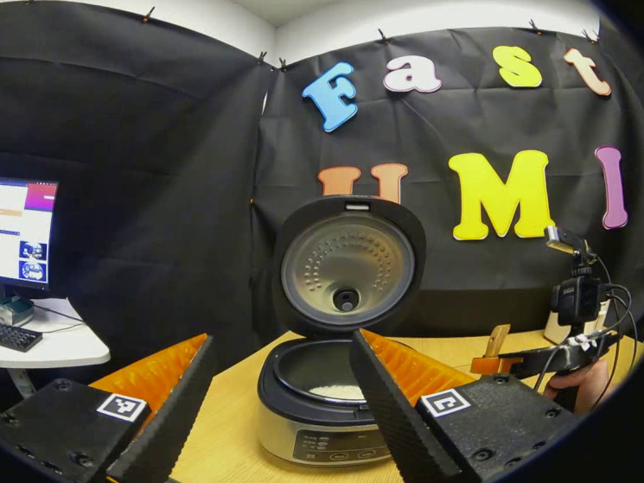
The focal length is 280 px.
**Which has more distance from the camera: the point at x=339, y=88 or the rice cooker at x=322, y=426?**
The point at x=339, y=88

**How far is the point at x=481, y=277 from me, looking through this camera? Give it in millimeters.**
715mm

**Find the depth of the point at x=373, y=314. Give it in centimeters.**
40.9cm

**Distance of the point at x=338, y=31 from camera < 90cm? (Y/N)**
N

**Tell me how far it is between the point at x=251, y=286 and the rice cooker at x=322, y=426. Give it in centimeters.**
88.9cm

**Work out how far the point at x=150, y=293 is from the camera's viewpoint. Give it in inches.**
29.4in

